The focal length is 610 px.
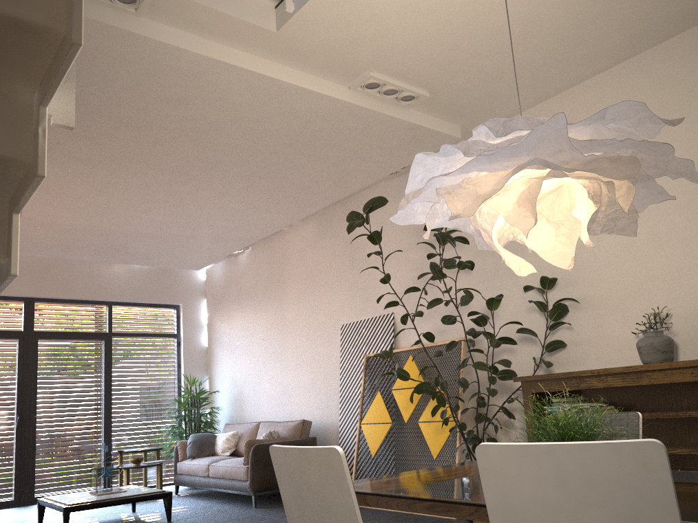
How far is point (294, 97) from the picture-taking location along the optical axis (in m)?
4.81

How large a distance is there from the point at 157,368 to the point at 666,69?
8.20 m

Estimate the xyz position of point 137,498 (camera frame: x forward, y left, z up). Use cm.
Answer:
(595, 211, -236)

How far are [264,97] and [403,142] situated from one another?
1.52 m

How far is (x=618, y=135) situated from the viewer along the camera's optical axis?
211 centimetres

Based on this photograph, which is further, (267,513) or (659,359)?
(267,513)

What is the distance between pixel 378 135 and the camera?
5.59 meters

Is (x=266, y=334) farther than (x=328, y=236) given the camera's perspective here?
Yes

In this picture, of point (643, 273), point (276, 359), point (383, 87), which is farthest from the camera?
point (276, 359)

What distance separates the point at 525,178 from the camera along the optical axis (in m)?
2.10

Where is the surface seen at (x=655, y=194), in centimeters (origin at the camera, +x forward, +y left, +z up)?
(236, -118, 26)

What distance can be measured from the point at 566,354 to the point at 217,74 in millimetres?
3491

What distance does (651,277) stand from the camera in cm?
452

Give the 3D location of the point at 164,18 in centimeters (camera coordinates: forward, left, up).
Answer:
(399, 118, 155)

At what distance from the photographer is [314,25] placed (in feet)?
13.7

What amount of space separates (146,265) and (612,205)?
8.32 meters

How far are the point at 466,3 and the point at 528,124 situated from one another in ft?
8.30

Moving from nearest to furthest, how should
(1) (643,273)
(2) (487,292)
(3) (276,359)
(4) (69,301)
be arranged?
(1) (643,273), (2) (487,292), (3) (276,359), (4) (69,301)

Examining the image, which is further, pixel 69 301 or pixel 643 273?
pixel 69 301

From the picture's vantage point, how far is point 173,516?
6406 millimetres

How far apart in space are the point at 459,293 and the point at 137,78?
3.43m

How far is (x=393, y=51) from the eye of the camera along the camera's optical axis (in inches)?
178

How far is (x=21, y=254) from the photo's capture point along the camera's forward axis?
850cm
